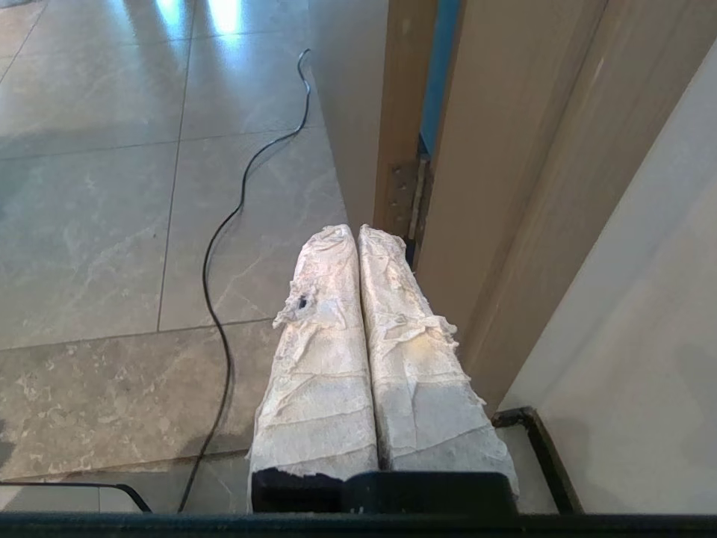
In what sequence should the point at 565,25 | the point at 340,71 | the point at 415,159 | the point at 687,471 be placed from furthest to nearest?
the point at 340,71
the point at 415,159
the point at 687,471
the point at 565,25

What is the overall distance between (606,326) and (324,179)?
2.452 feet

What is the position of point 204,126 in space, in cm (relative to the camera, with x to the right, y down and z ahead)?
(-43.3, -39.7, 130.9)

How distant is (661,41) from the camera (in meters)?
0.332

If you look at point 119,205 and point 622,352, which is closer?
point 622,352

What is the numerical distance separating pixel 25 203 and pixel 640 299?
124.2 centimetres

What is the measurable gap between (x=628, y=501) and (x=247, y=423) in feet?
1.758

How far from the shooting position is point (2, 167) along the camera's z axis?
116.8 cm

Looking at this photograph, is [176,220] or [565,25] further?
[176,220]

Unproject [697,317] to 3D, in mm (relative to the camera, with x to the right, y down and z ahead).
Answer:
(317, 45, 483)

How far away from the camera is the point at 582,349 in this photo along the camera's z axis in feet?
2.169

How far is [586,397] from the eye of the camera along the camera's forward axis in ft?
2.195

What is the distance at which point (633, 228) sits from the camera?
52.4 cm

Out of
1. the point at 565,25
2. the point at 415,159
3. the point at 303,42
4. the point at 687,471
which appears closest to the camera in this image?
the point at 565,25

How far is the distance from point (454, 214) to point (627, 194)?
17.4cm

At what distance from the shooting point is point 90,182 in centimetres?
114.2

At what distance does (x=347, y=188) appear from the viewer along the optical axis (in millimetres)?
1037

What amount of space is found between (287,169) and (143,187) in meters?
0.355

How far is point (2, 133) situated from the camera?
126.6 cm

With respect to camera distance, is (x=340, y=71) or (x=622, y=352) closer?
(x=622, y=352)

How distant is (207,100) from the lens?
1395 millimetres

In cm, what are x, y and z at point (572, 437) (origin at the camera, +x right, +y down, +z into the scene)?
(30.0, 23.9, 71.4)

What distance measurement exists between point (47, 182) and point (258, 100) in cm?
61.7
